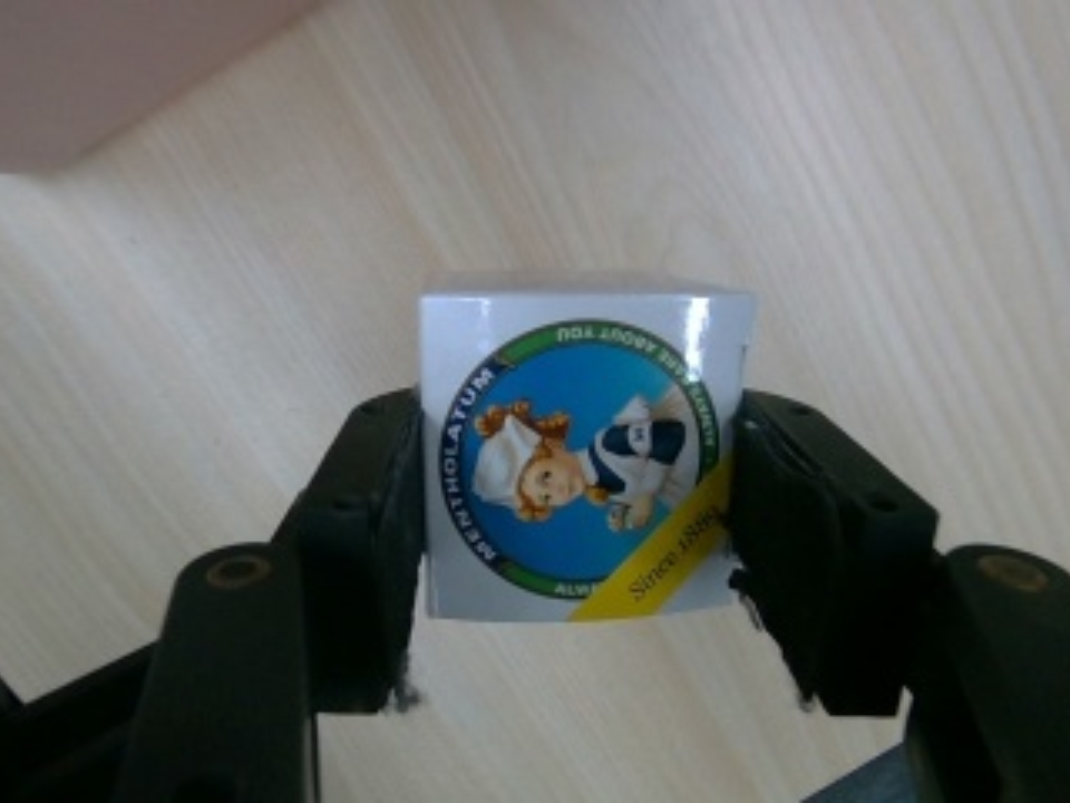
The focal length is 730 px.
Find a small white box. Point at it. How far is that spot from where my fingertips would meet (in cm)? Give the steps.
Where the fingertips would meet: at (571, 443), depth: about 11.2 cm
Small white box: at (580, 366), depth: about 9.2 cm
Forward = object depth - fingertip depth = 9.2 - 11.2 = -2.0 cm
Right of the fingertips: about 0.0 cm
Down from the fingertips: about -1.1 cm
Total distance = sqrt(forward^2 + right^2 + down^2) = sqrt((-2.0)^2 + 0.0^2 + (-1.1)^2) = 2.3 cm
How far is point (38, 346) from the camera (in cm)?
20.9
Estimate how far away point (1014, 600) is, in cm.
6.3
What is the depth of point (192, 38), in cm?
16.7
